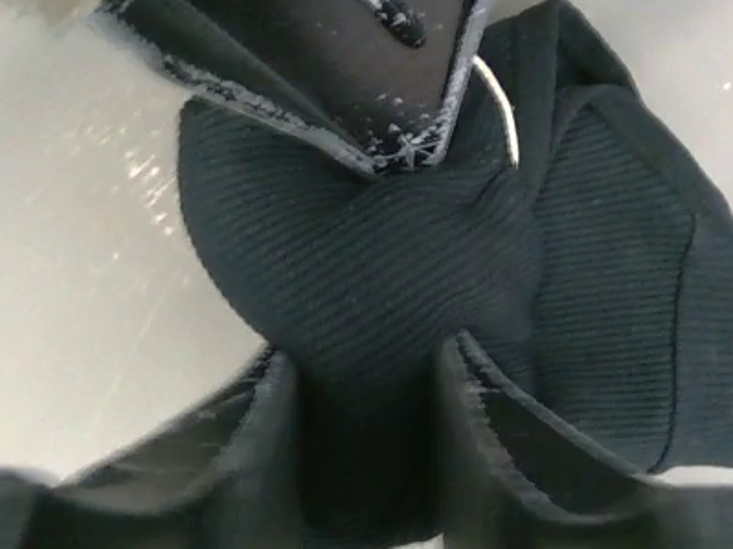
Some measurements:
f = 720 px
Can you tell how far pixel (447, 305) is from the camera? A rough figure will do. Answer in a sentence.

The z-distance from the camera to pixel (447, 305) is 129 millimetres.

Tell me how far into the scene pixel (660, 458) sits, measured from the camera. A rough figure will do. Answer in a sentence.

Pixel (660, 458) sits 154 millimetres from the camera.

Work out how far pixel (625, 458) is from the camera's viewpoint. A rough figure will do. Answer in a sentence.

Along the camera's viewing axis, pixel (625, 458) is 153 millimetres out.

